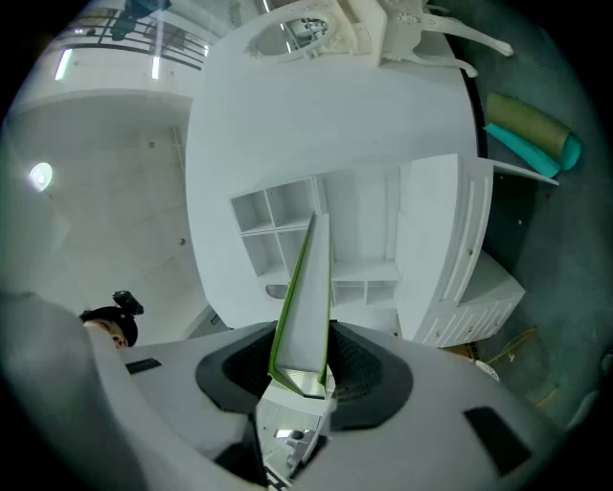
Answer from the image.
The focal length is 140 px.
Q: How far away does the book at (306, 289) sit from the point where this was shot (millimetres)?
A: About 115 mm.
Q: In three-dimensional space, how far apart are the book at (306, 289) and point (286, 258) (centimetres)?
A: About 95.8 cm.
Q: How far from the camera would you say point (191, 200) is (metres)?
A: About 1.350 m.
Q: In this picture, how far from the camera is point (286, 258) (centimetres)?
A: About 106.1 cm.
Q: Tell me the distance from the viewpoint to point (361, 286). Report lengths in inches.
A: About 47.5 in.
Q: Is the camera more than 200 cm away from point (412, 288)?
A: No.
